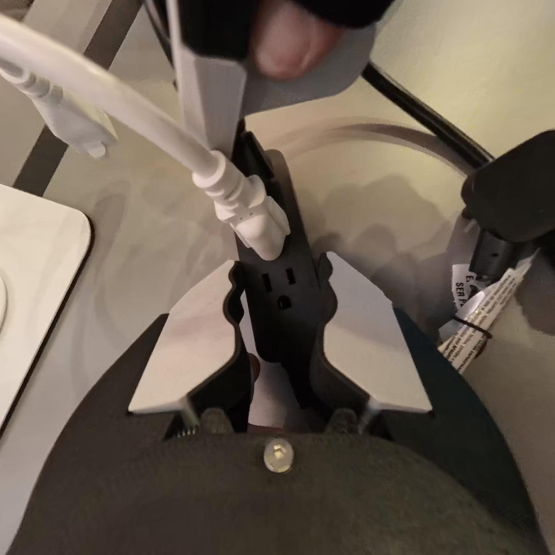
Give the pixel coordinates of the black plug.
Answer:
(250,156)

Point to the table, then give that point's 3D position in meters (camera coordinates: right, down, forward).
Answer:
(379,110), at (0.066, -0.108, 0.162)

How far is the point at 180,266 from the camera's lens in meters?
0.173

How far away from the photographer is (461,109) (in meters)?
0.148

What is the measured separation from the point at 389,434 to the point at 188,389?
1.96 inches

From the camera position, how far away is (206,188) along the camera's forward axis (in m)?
0.084

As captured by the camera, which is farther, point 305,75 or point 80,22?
point 80,22

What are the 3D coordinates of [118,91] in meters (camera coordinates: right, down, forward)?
(-0.039, -0.046, 0.063)

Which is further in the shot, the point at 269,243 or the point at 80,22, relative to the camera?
the point at 80,22

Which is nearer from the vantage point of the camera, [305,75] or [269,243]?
[305,75]

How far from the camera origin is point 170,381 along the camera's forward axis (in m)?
0.066

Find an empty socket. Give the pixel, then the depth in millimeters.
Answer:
(281, 287), 127 millimeters

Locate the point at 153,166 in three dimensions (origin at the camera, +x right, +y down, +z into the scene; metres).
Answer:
(-0.099, -0.088, 0.202)

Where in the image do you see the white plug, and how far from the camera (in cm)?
(257, 220), 10.5 cm

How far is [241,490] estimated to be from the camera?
43 mm

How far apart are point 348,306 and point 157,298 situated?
0.447 feet

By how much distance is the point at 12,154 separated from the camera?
0.255 m

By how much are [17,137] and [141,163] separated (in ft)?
0.557

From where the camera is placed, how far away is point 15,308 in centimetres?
19.9

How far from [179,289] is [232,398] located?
0.112 meters

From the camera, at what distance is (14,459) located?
0.562ft
